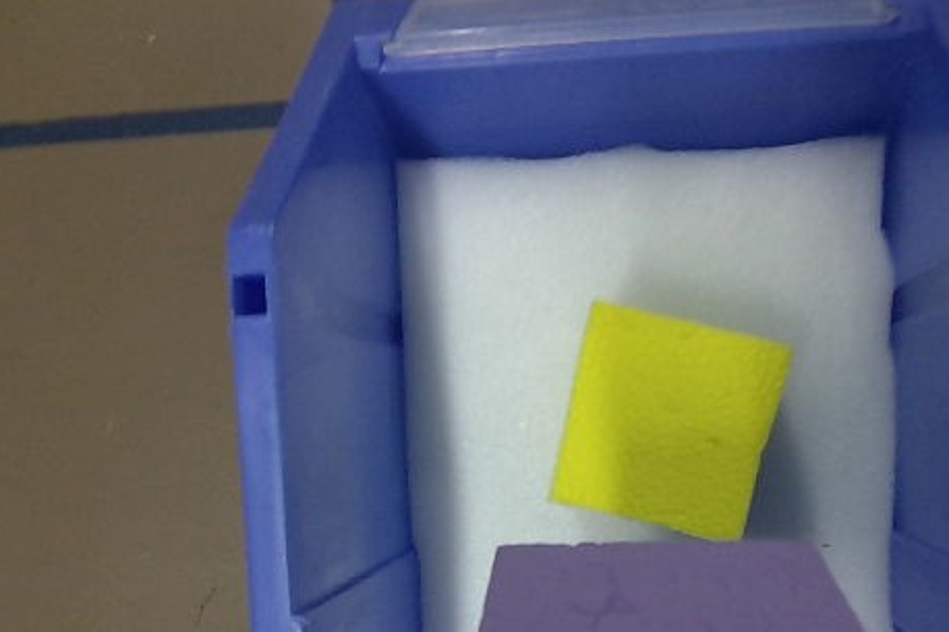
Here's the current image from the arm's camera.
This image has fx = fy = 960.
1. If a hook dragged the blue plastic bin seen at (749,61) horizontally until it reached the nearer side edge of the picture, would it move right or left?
Right.
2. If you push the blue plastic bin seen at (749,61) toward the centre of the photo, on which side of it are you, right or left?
Right.
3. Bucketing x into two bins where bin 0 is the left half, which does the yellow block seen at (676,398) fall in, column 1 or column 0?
Column 1.
